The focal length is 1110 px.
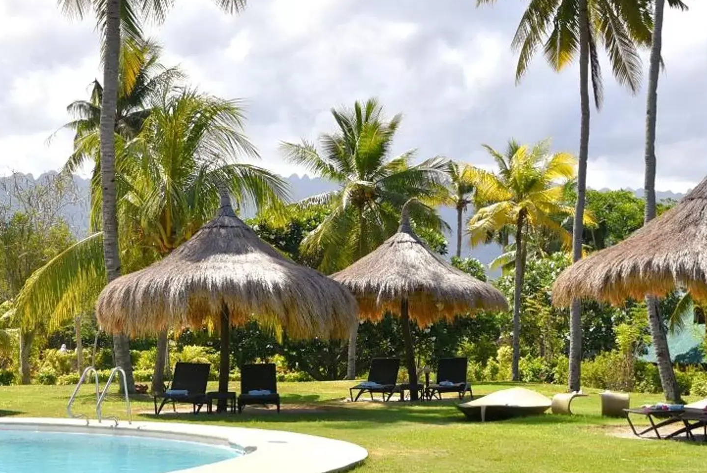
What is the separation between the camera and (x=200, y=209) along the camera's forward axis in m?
21.6

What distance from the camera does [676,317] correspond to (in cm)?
2315

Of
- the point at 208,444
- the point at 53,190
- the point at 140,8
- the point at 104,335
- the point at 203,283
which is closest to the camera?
the point at 208,444

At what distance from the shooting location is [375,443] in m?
12.5

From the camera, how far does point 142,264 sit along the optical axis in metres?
22.4

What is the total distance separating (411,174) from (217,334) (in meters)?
6.44

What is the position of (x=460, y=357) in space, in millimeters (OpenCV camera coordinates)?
(2176, 2489, 22959)

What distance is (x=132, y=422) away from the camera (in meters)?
14.4

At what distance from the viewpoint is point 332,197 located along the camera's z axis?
97.7ft

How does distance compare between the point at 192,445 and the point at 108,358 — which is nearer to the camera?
the point at 192,445

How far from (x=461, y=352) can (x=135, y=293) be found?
1360cm

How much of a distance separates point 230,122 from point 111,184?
410 centimetres

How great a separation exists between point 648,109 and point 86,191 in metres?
22.7

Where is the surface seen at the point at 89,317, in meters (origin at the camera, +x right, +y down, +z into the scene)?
(-6.96, 2.14, 28.86)

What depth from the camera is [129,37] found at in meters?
21.7

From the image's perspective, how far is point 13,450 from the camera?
13.0 m

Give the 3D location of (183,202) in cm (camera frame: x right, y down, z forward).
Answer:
(-328, -65, 2126)

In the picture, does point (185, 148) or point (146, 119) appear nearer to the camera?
point (185, 148)

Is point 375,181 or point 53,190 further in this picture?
point 53,190

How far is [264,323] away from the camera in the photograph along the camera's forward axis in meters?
18.7

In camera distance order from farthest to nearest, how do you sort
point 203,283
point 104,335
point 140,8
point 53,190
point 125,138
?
point 53,190 → point 104,335 → point 125,138 → point 140,8 → point 203,283

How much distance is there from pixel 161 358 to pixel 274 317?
4.22m

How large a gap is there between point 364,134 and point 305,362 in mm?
6019
